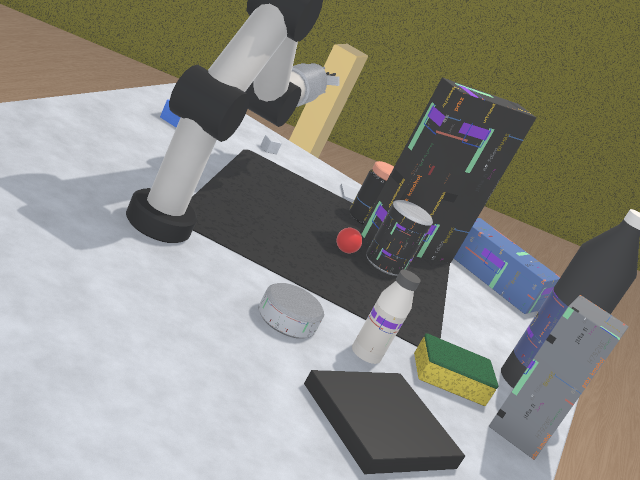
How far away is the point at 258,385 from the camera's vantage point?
103.4 cm

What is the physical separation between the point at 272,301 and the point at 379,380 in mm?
172

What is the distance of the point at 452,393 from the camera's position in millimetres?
1226

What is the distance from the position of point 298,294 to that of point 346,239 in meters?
0.275

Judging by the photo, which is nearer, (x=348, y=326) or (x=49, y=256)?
(x=49, y=256)

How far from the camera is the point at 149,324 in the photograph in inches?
41.06

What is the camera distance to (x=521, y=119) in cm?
152.4

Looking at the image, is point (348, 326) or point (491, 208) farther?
point (491, 208)

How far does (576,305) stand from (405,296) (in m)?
0.218

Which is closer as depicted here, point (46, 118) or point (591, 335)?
point (591, 335)

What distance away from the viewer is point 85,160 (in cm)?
134.7

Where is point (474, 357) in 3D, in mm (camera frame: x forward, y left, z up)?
(1264, -221, -168)

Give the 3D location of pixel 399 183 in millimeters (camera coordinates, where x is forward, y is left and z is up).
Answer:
(1514, -136, 97)

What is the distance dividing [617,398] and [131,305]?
2.934 m

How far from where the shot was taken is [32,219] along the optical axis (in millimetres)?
1130

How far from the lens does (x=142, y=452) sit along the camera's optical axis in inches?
33.47

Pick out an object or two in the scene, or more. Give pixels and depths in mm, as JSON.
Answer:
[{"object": "sponge", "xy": [455, 369], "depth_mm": 1208}, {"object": "can", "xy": [291, 310], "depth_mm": 1151}]

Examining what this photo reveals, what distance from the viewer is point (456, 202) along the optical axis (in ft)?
5.151
